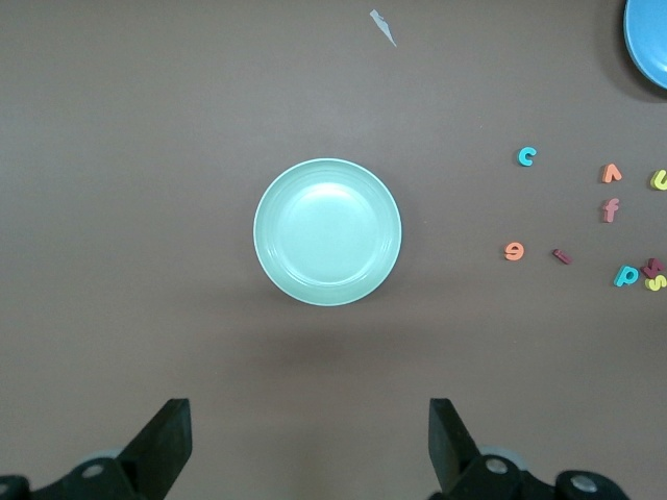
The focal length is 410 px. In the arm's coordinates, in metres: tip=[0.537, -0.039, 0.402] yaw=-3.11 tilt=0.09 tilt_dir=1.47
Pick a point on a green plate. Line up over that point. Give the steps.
Green plate: pixel (327, 231)
Going straight down, the gripper lands at: (332, 249)
Offset right in the image ≈ -0.006 m
Offset up in the image ≈ 0.024 m
Image right, in the arm's axes = (cos(yaw), sin(yaw)) = (cos(-3.11), sin(-3.11)) = (-1.000, -0.032)
Image up, in the arm's axes = (-sin(yaw), cos(yaw)) = (0.032, -1.000)
Move = offset right · image right + offset up · image up = -0.006 · (-1.000, -0.032) + 0.024 · (0.032, -1.000) = (0.007, -0.024) m
Goal = tip + move = (0.537, -0.039) + (0.007, -0.024) = (0.544, -0.063) m
Distance to move = √(0.007² + (-0.024)²) = 0.025 m
Lined up before the move (within 0.02 m)? 0.025 ≥ 0.02, so no
